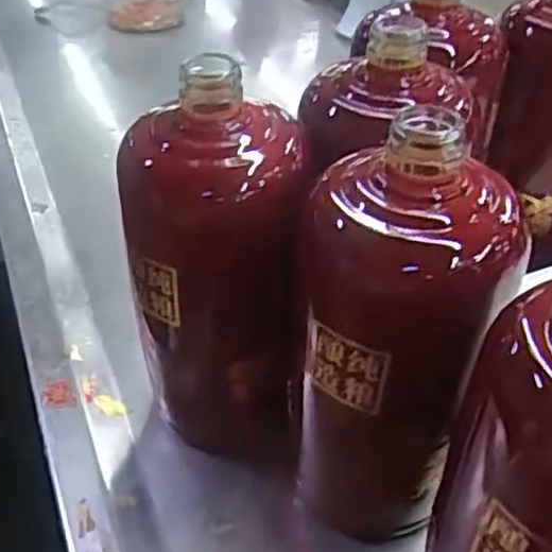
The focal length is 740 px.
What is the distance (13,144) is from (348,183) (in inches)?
17.82

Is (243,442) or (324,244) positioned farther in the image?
(243,442)

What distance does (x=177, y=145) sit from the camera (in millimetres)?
296

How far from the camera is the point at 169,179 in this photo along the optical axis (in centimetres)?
29.7

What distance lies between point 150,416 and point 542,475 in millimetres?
234

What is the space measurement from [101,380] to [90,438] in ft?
0.138

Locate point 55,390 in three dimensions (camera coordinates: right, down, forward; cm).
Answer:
(-12.2, 6.3, 40.3)

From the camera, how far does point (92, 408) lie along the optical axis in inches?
15.56

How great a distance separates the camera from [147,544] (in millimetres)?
337

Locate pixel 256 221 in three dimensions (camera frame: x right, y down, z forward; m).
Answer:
(-0.008, -0.023, 0.308)

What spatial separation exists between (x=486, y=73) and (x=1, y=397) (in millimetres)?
896

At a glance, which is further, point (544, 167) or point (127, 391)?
point (544, 167)

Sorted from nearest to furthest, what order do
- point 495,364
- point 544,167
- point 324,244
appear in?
1. point 495,364
2. point 324,244
3. point 544,167

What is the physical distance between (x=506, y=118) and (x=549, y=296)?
0.247m

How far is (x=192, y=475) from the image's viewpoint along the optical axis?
1.216 feet

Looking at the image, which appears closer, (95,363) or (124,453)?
(124,453)

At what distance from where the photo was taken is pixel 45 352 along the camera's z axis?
0.433 m

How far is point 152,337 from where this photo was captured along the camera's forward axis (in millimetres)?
428

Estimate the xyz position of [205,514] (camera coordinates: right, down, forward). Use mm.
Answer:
(-34, 114, 354)

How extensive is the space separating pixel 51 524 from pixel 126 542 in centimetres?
81.4

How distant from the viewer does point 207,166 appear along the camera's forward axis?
287 mm

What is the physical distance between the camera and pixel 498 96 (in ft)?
1.392

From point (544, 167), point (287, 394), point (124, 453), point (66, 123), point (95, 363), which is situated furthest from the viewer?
point (66, 123)
